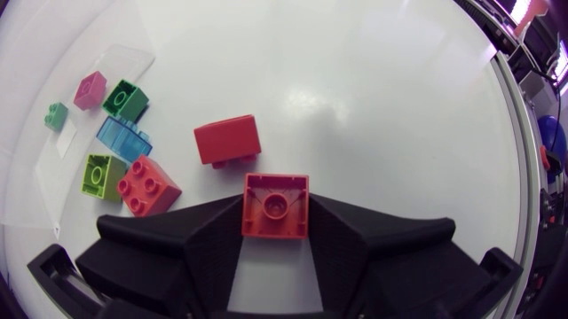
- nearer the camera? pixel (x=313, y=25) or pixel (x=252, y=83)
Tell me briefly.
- Pretty sure it's pixel (x=252, y=83).
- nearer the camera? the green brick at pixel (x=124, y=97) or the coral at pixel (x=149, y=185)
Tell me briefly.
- Pretty sure it's the coral.
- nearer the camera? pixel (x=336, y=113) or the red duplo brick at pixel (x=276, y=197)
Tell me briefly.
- Pretty sure it's the red duplo brick at pixel (x=276, y=197).
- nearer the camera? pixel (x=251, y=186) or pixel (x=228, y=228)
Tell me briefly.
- Pretty sure it's pixel (x=228, y=228).
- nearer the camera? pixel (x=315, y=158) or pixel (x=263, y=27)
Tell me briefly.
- Pretty sure it's pixel (x=315, y=158).
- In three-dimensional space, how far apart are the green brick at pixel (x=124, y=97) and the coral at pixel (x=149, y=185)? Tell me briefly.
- The distance is about 81 millimeters.
